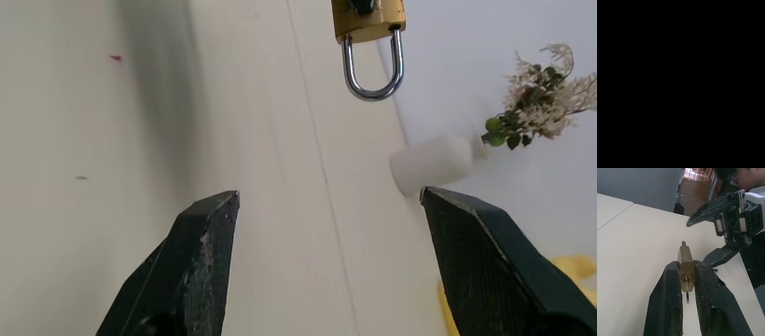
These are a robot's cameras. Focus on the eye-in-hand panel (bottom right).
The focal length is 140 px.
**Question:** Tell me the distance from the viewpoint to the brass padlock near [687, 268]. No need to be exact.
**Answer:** Approx. 9 centimeters

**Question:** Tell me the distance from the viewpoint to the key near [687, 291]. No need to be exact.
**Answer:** Approx. 9 centimeters

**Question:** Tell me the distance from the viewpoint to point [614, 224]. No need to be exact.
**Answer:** Approx. 37 centimeters

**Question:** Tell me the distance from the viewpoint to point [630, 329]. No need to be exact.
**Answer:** Approx. 17 centimeters

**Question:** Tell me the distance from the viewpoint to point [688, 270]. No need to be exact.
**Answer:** Approx. 9 centimeters

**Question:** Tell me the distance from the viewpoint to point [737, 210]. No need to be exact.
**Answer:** Approx. 17 centimeters

